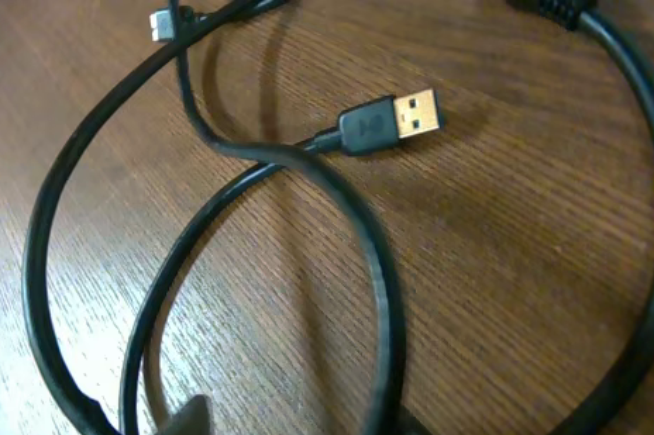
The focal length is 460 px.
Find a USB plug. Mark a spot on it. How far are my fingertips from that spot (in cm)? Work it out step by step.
Where the fingertips would meet: at (298, 420), depth ~ 9.5 cm
USB plug: at (385, 120), depth ~ 14.1 cm
Forward = object depth - fingertip depth = 14.1 - 9.5 = 4.6 cm
Right of the fingertips ~ 2.7 cm
Down from the fingertips ~ -7.6 cm
Distance = sqrt(forward**2 + right**2 + down**2) = sqrt(4.6**2 + 2.7**2 + (-7.6)**2) = 9.3 cm
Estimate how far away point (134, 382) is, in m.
0.158
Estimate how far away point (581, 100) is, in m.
0.127
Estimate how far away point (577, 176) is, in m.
0.119
